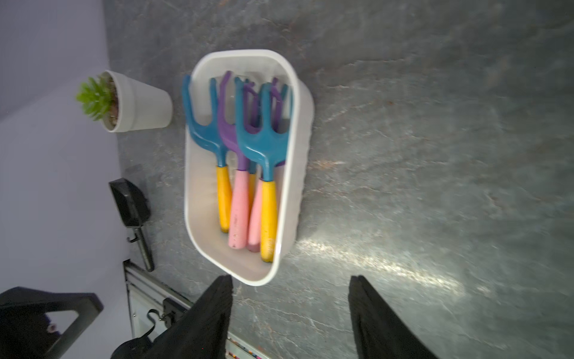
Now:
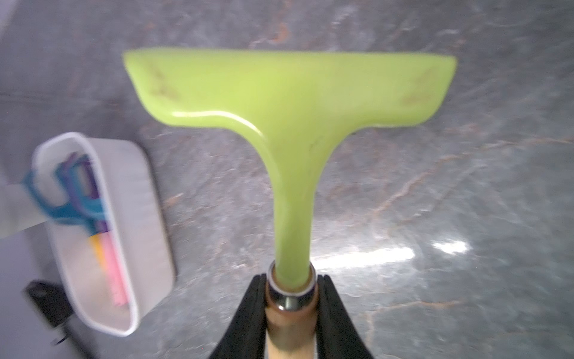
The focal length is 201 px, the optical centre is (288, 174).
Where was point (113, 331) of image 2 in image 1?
[228, 271]
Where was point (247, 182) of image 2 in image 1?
[459, 187]
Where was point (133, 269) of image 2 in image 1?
[287, 228]
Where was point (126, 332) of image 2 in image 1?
[247, 281]
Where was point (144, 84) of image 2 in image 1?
moved
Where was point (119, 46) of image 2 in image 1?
out of view
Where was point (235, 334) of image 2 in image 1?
on the gripper
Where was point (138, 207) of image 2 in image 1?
[301, 162]
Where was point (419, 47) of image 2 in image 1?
out of view
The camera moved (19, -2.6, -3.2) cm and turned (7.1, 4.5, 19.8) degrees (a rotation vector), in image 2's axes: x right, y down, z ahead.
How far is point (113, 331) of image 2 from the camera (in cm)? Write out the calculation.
Same point in image 1: (228, 271)
Lens distortion: small, but non-square pixels can throw off triangulation
Estimated depth ~ 27.4 cm
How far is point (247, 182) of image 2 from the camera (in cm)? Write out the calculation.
Same point in image 1: (459, 187)
Lens distortion: small
Without the rotation = (459, 187) rotated by (-7.1, -4.5, -19.8) degrees = (432, 157)
Shift in x = 432 - 247 = 185 px
Pixels from centre = 432 - 288 = 144 px
Depth = (focal length * move right - pixels from centre * move ahead) / shift = (201 * 19 - 144 * (-3.2)) / 185 = (3819 - (-460.8)) / 185 = 4279.8 / 185 = 23.1 cm
